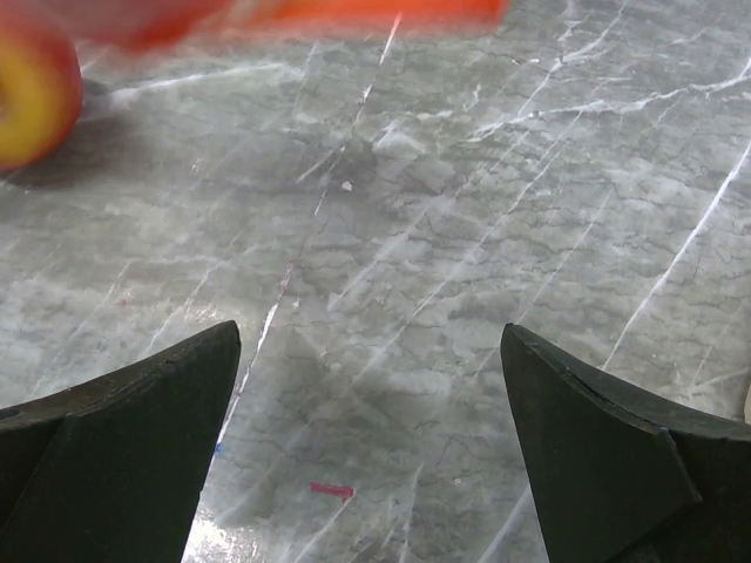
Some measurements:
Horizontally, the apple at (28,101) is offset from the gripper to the left.
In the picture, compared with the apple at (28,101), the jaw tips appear lower.
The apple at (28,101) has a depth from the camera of 182 mm.
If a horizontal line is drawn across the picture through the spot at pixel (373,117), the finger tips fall below it.
